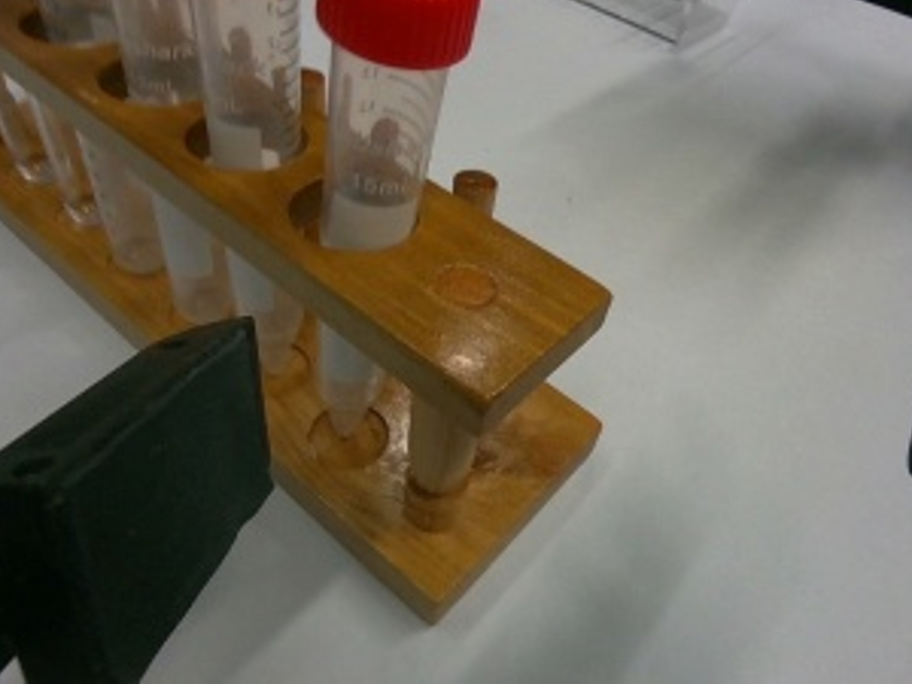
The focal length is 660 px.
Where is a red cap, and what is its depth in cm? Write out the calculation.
Position in the image: (399, 1)
Opposite edges: (317, 12), (475, 12)
Size in the image = 475 − 317 = 158 px
Actual size ≈ 2.0 cm
Distance from the camera = focal length × actual size / size in the image = 660 × 2.0 / 158 = 8.4 cm
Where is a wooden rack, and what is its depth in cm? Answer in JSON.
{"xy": [469, 311], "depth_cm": 10.4}
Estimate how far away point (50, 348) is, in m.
0.186
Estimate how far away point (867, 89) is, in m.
0.417
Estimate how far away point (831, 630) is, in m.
0.165
